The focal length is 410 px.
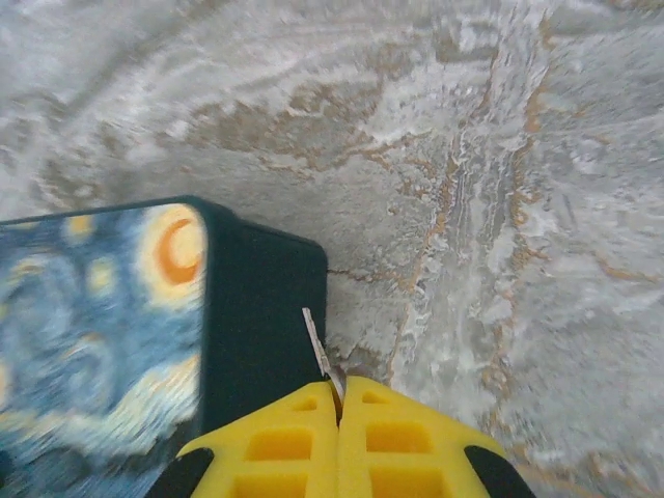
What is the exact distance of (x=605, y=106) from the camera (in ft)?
0.465

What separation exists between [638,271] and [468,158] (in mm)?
70

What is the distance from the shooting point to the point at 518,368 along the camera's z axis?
144 mm

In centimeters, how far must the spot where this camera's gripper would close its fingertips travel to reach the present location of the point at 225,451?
3.5

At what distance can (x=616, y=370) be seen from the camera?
13.0cm

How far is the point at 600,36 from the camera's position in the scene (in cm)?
14.5

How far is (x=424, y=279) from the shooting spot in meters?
0.163

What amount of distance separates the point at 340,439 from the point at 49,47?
406mm

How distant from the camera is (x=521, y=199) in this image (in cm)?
15.0

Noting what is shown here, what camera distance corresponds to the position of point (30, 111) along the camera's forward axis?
33.1 cm

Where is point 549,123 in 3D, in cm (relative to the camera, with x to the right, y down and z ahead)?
(8.0, -4.7, 14.9)

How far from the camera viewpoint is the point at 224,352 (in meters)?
0.119

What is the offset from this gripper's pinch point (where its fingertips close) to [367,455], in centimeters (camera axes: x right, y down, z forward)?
(0.4, -0.4, -3.2)

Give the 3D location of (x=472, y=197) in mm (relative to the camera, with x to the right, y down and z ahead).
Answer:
(55, -20, 159)

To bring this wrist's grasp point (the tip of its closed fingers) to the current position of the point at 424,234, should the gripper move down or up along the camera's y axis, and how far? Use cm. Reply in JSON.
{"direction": "up", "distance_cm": 4.1}

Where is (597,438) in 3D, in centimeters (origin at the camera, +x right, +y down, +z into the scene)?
(8.6, 6.1, 13.0)

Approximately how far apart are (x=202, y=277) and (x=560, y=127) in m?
0.136

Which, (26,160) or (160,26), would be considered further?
(26,160)

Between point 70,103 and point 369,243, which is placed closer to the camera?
point 369,243

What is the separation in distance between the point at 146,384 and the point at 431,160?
13.3 centimetres

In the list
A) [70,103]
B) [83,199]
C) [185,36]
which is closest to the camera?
[185,36]

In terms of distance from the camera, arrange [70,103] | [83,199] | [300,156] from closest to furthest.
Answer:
[300,156] < [83,199] < [70,103]

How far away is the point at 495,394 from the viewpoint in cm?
14.6

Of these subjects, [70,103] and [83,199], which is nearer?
[83,199]

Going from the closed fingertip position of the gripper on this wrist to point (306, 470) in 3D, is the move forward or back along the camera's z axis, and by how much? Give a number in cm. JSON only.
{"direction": "back", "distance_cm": 3.5}

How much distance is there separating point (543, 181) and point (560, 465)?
98 millimetres

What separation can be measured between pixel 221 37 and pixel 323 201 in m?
0.128
